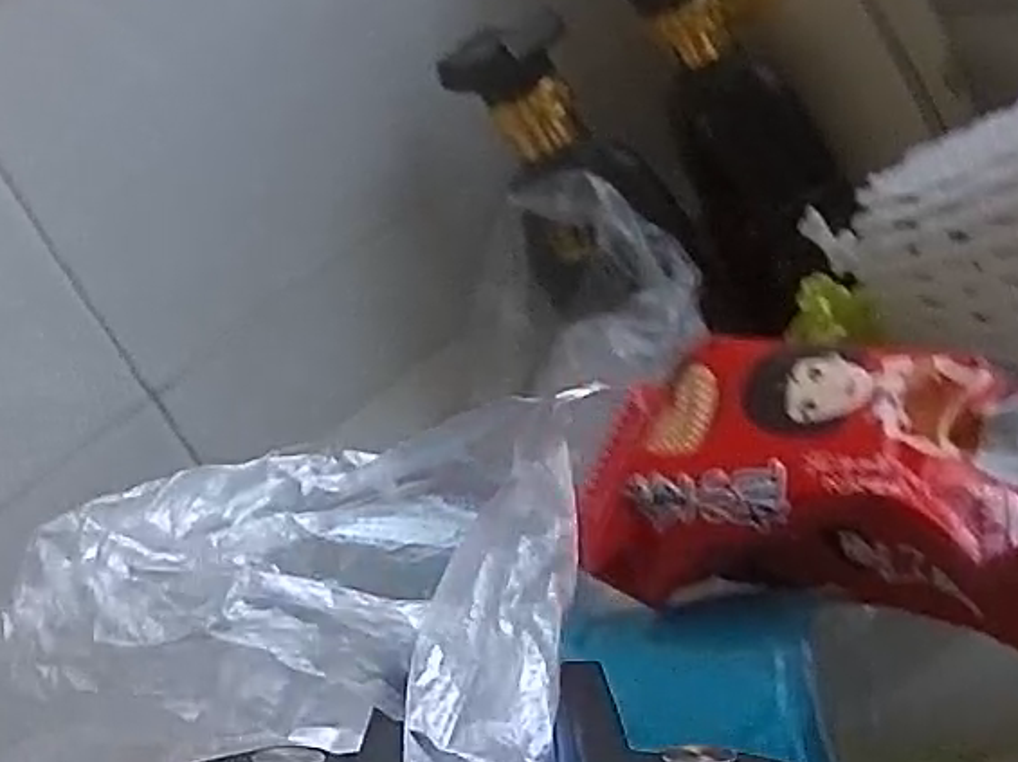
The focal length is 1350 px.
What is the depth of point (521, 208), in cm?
39.7
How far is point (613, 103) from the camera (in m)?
0.429
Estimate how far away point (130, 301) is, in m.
0.402
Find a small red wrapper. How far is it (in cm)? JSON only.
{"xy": [932, 483], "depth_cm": 23.2}
